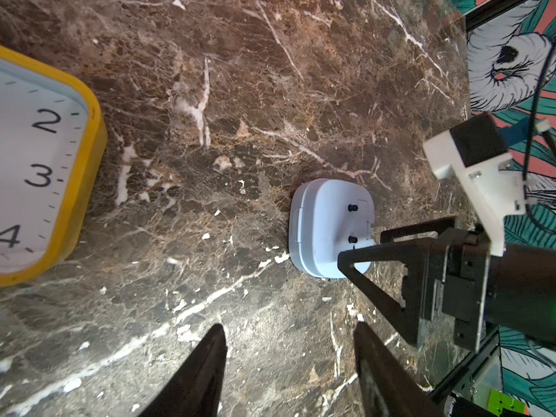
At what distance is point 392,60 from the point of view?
13.93 inches

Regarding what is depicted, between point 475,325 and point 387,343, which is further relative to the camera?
point 387,343

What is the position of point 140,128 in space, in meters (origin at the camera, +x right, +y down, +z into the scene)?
(-0.098, -0.054, 0.171)

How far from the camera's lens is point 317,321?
0.256 metres

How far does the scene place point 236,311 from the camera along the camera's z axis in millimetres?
207

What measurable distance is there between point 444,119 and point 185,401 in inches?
22.64

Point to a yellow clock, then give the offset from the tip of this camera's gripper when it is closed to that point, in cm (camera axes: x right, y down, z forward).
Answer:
(15, 172), offset (-12.9, -6.4, 2.0)

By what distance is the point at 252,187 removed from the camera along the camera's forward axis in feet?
0.715

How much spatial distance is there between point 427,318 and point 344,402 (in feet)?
0.647

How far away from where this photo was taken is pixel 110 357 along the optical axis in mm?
160

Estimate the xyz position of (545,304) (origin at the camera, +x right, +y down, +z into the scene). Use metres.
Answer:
(0.162, 0.054, 0.136)

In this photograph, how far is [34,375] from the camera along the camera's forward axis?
141mm

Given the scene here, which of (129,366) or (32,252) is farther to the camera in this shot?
(129,366)

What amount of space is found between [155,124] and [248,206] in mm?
94

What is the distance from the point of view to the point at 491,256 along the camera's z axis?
0.156 m

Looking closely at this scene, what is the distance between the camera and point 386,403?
67 mm

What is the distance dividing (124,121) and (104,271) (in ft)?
0.314

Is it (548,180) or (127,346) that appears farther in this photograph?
(548,180)
